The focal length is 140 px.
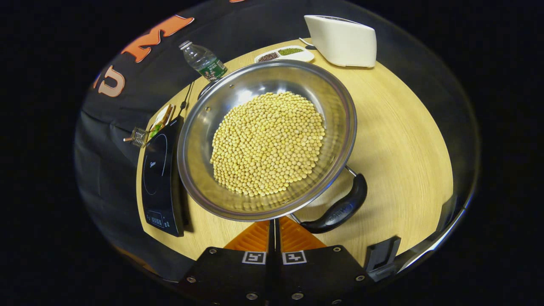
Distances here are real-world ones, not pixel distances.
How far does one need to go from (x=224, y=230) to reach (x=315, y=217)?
165mm

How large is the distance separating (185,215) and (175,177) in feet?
0.352

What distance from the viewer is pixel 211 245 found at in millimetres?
200

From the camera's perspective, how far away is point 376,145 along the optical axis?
15.7cm

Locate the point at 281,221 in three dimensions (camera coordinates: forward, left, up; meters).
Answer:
(0.115, -0.008, -0.070)

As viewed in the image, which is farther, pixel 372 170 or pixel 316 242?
pixel 372 170

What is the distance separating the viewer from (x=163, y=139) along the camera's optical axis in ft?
0.950

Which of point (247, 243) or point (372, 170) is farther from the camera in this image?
point (372, 170)

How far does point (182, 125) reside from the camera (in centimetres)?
29.6

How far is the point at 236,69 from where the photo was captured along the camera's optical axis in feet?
1.247

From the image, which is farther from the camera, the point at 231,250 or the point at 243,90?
the point at 243,90

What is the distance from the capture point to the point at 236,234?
19.4 cm

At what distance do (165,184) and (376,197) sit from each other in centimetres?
38.8

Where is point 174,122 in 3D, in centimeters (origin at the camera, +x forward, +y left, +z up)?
(29.0, 26.8, 10.6)

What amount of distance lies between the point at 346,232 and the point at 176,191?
0.320 meters

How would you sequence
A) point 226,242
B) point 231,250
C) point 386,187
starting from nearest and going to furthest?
point 231,250 < point 386,187 < point 226,242

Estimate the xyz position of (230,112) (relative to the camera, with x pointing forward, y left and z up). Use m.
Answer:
(0.226, 0.077, 0.090)

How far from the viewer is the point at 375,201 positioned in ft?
0.441

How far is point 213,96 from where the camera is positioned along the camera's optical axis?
0.209 meters

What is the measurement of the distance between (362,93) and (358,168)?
164mm

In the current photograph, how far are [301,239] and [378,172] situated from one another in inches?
5.72

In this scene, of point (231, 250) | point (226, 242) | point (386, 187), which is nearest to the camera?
point (231, 250)

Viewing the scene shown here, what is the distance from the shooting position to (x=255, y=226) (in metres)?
0.106
